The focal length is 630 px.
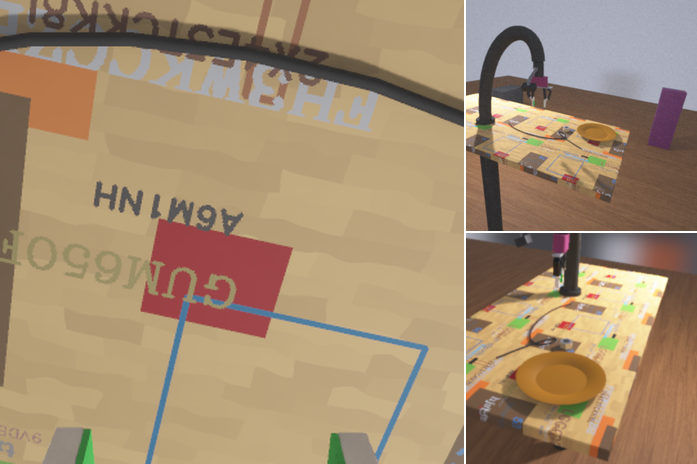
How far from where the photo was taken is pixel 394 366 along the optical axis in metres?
0.281

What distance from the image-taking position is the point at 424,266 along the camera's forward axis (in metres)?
0.261

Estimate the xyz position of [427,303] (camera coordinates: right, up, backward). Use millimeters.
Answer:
(80, -29, -268)

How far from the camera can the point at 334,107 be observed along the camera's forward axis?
23.4 centimetres

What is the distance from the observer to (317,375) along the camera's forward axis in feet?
0.933

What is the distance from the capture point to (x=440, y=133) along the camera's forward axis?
0.779 feet

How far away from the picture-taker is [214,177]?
246 millimetres

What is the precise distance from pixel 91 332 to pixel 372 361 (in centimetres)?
12.3

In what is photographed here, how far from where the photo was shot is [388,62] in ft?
0.745

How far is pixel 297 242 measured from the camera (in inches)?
10.12

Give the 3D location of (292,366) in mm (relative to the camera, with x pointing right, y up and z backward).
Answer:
(27, -59, -283)

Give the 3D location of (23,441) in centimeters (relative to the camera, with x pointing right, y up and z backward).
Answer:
(-10.2, -10.3, -30.5)

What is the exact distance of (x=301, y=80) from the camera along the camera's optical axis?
0.754ft
